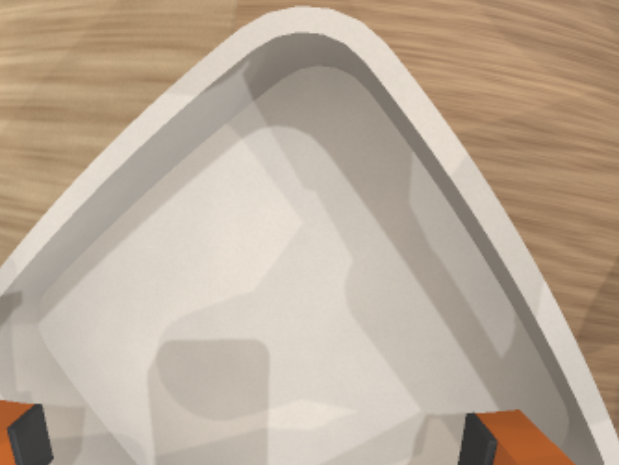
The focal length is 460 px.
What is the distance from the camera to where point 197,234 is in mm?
122

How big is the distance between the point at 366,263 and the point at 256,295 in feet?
0.10

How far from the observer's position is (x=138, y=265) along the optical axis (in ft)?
0.41

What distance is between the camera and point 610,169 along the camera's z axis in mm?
106

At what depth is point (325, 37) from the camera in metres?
0.09

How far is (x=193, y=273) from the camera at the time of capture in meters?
0.12

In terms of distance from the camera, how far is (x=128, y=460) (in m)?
0.13

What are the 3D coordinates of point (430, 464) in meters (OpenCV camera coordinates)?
(0.037, 0.069, 0.121)

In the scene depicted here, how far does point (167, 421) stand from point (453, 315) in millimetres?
93

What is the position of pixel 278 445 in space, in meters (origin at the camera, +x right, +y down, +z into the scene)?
(-0.009, 0.064, 0.127)

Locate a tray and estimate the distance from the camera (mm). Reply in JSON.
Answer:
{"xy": [286, 339], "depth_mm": 122}

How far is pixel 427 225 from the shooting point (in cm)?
11.3

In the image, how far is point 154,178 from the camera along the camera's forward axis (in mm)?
117
